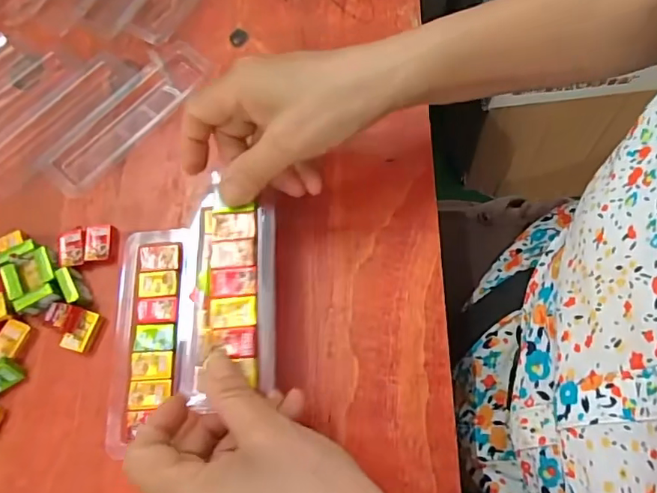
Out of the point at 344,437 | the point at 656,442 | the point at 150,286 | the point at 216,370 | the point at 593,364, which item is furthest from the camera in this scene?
the point at 150,286

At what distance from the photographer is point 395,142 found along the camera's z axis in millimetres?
346

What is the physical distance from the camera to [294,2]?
15.72 inches

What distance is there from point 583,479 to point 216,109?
0.264 m

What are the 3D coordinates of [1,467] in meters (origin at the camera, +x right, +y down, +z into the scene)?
(-0.193, 0.131, 0.307)

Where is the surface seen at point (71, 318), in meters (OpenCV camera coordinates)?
(-0.159, 0.045, 0.319)

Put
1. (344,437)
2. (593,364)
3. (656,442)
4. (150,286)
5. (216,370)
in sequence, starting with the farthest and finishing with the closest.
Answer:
1. (150,286)
2. (344,437)
3. (216,370)
4. (593,364)
5. (656,442)

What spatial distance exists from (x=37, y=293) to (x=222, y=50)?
0.711 feet

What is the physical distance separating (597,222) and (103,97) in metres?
0.355

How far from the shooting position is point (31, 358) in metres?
0.327

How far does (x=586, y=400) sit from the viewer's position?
0.725 ft

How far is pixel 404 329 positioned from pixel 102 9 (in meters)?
0.345

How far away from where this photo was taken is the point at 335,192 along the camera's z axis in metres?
0.345

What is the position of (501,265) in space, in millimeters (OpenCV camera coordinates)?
(133, 15, 372)

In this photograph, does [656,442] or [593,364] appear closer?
[656,442]

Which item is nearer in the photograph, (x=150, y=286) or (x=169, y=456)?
(x=169, y=456)

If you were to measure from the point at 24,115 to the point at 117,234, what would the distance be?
130mm

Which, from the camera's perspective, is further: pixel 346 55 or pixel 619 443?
pixel 346 55

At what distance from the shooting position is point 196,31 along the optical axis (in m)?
0.394

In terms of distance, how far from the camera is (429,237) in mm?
328

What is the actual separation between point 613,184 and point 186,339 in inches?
10.19

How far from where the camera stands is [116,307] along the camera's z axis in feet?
1.083

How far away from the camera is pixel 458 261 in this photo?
1.288 feet
